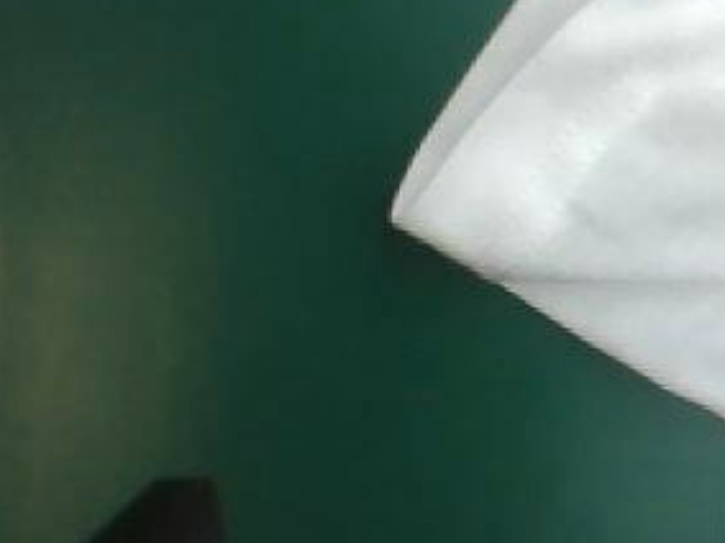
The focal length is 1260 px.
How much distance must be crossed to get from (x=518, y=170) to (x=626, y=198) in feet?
0.064

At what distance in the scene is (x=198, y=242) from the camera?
0.239 metres

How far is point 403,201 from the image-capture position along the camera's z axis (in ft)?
0.746

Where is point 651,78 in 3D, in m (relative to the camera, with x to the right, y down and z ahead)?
(0.050, -0.033, 0.214)

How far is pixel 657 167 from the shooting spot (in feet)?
0.708

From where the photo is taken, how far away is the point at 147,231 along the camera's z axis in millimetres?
240

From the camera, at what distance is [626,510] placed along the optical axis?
0.233 m

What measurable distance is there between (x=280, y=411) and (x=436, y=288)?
37mm

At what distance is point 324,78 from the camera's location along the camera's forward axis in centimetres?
23.4

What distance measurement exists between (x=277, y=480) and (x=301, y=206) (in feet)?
0.170

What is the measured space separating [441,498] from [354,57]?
0.275 ft

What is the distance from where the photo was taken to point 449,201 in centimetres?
21.9

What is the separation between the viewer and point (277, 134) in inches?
9.28

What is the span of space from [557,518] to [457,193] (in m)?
0.065

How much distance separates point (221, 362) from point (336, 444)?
0.087ft

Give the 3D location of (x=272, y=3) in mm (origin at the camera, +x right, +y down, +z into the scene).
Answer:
(-16, -49, 234)

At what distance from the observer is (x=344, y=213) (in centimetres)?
23.5

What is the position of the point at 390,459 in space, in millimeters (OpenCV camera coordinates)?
(5, 35, 239)
